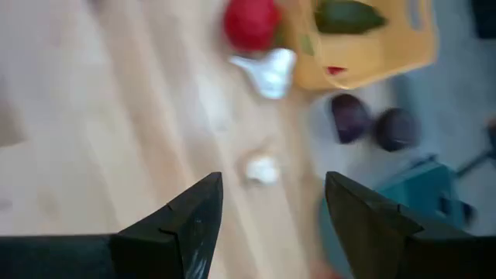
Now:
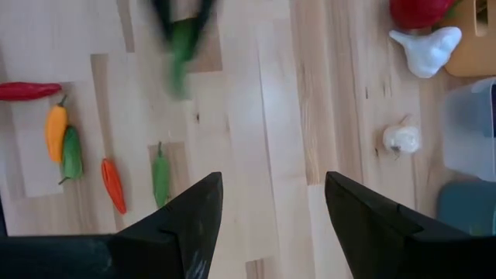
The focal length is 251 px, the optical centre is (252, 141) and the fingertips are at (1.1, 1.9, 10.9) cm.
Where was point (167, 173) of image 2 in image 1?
out of view
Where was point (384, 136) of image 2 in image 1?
[246, 168]
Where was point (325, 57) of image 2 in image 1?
[161, 97]
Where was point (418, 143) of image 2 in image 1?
[279, 170]
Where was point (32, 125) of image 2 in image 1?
out of view
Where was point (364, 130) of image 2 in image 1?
[225, 165]
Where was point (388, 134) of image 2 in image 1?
[250, 165]
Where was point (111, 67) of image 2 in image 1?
out of view
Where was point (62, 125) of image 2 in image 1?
out of view
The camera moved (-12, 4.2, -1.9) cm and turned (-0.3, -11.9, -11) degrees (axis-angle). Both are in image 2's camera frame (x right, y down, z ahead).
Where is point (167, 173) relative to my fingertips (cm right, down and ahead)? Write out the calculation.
Match in image 1: out of view, so can't triangulate
Depth by eye ≈ 27.3 cm
Right of the camera = (x - centre x) * depth / focal length = (167 - 252) * 27.3 / 251 = -9.2 cm
Down from the camera = (y - centre y) * depth / focal length = (173 - 141) * 27.3 / 251 = 3.5 cm
Offset = (right, down, depth) - fingertips = (-9.2, 3.5, 27.3) - (1.1, 1.9, 10.9) = (-10.3, 1.6, 16.4) cm
Between the fingers? no
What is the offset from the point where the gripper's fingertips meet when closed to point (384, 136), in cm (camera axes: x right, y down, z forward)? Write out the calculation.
Match in image 1: (246, 168)
Lens distortion: small
Without the rotation = (246, 168) rotated by (0.3, 11.9, 11) degrees = (293, 170)
Disparity in x = 293 - 384 = -91 px
Pixels from centre = 293 - 252 = 41 px
Depth = (focal length * move right - pixels from centre * move ahead) / disparity = (251 * (-12) - 41 * (-1.9)) / (-91) = (-3012 - (-77.9)) / (-91) = -2934.1 / (-91) = 32.2 cm
Right of the camera = (x - centre x) * depth / focal length = (384 - 252) * 32.2 / 251 = 16.9 cm
Down from the camera = (y - centre y) * depth / focal length = (136 - 141) * 32.2 / 251 = -0.6 cm
Offset = (right, down, depth) - fingertips = (16.9, -0.6, 32.2) - (1.1, 1.9, 10.9) = (15.8, -2.5, 21.3) cm
Between the fingers? no
